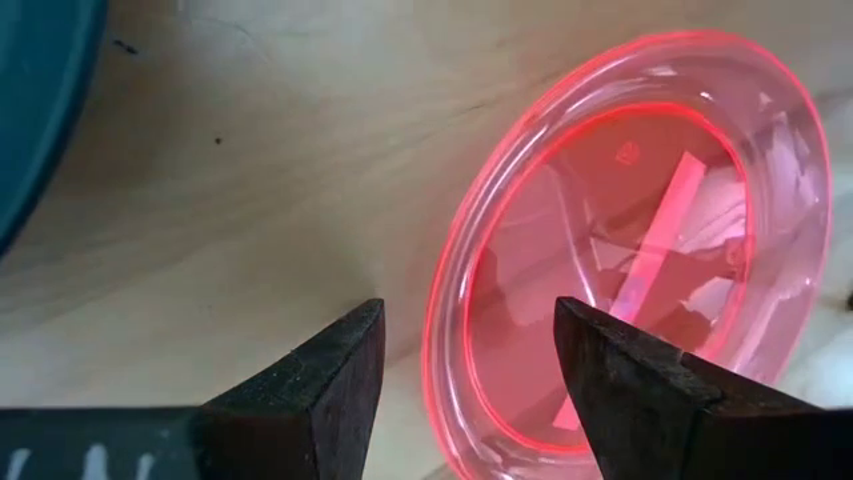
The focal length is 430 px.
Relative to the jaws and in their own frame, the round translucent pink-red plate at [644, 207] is 59 mm to the right, 19 mm up and 38 mm forward.
